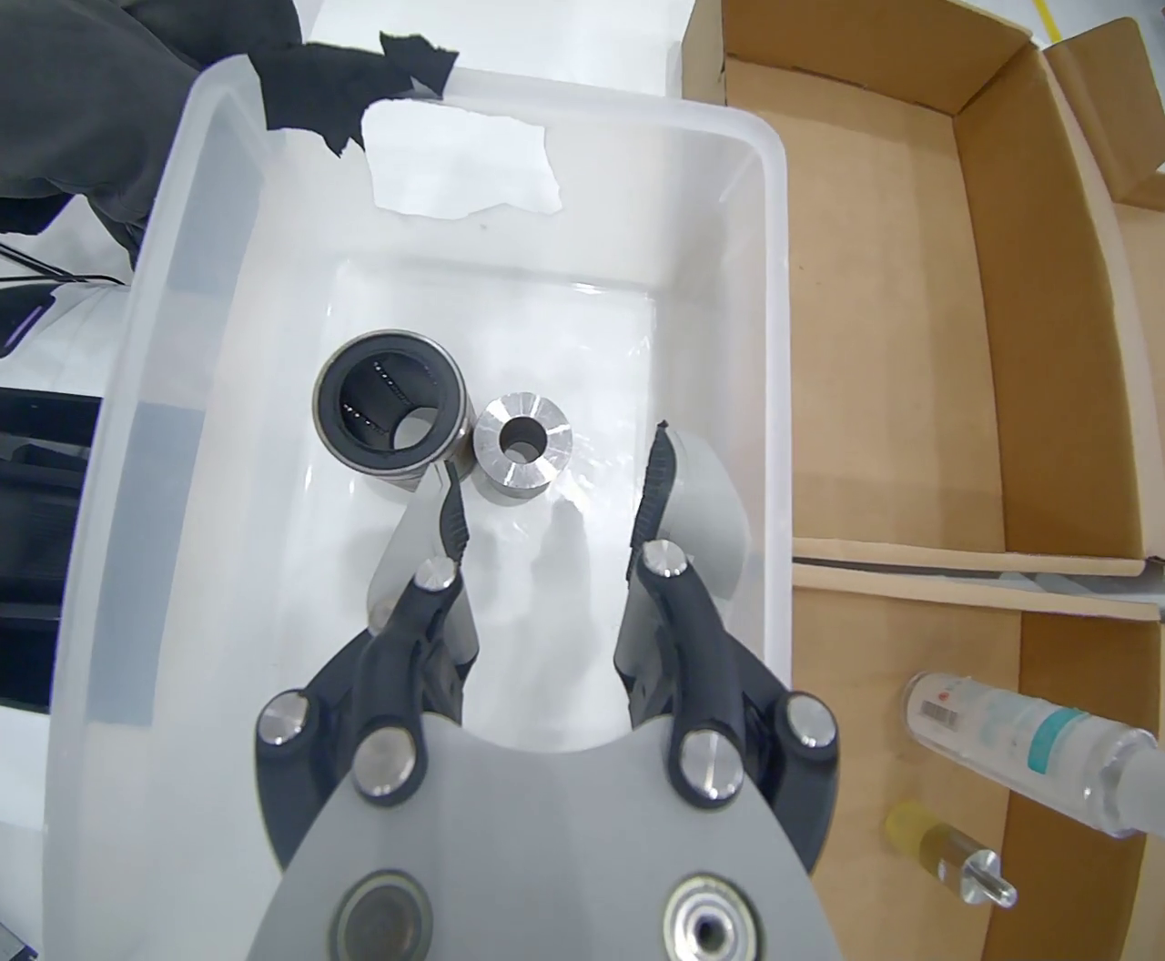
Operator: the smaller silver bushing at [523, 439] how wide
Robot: 39 millimeters
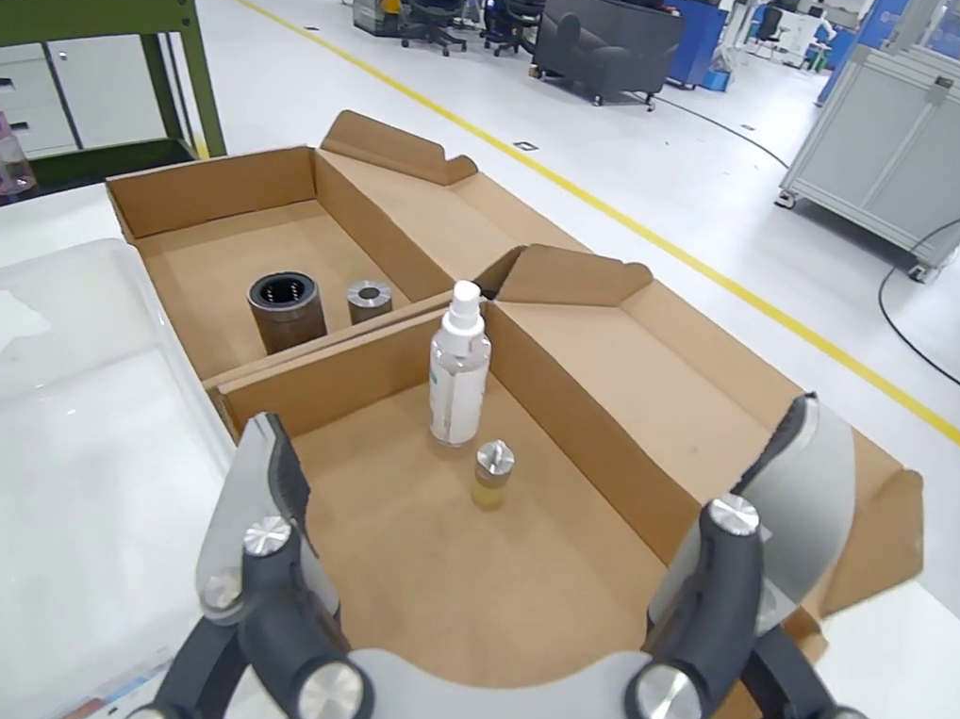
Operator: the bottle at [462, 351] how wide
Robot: 40 millimeters
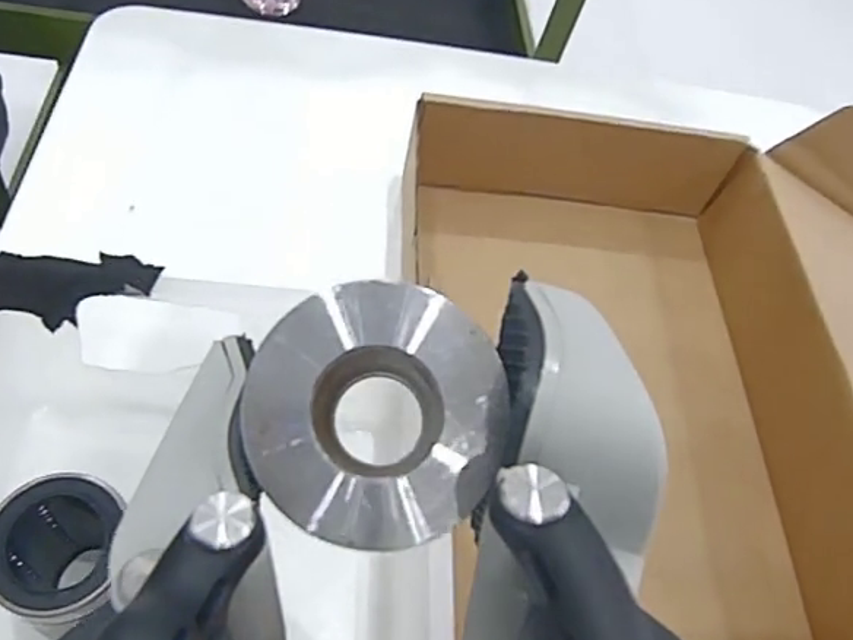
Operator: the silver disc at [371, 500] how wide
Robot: 41 millimeters
